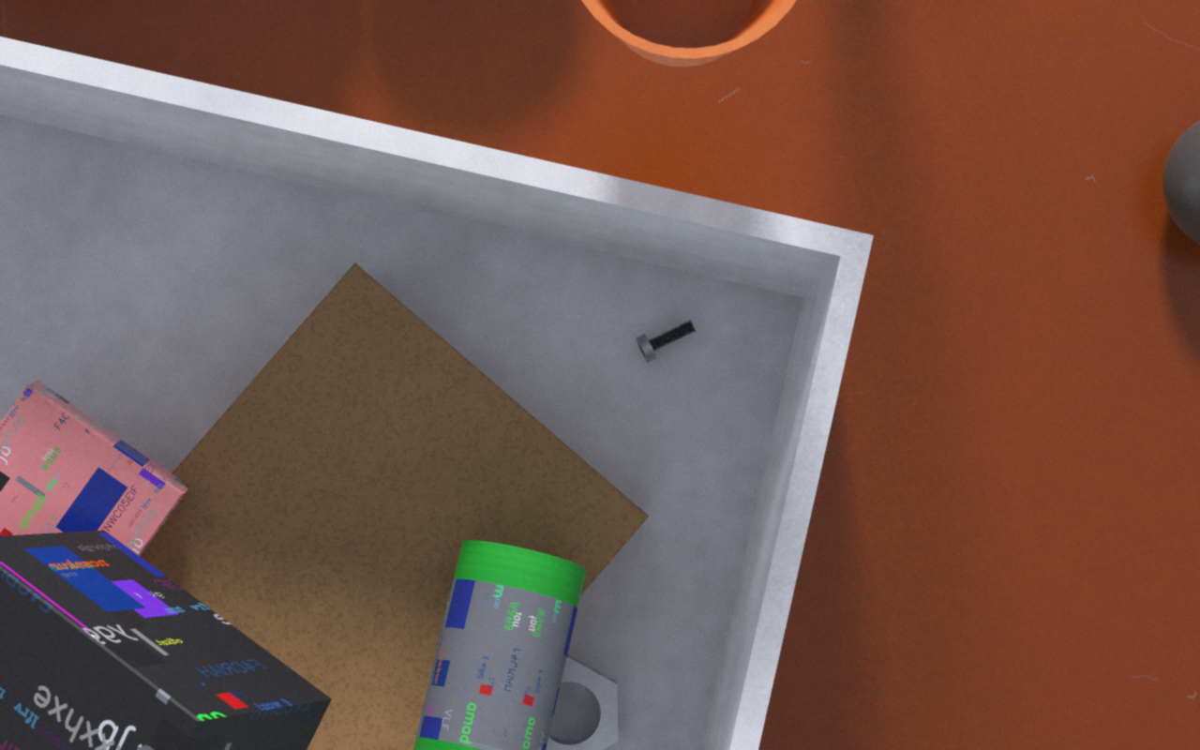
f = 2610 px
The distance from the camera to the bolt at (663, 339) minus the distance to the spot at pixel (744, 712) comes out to seventeen centimetres.
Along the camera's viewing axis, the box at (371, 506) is one hundred two centimetres out.
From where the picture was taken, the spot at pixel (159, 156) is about one hundred seven centimetres away.
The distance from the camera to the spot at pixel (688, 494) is one hundred six centimetres.
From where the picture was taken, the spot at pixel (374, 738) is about one hundred one centimetres away.
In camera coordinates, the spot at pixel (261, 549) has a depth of one hundred one centimetres.
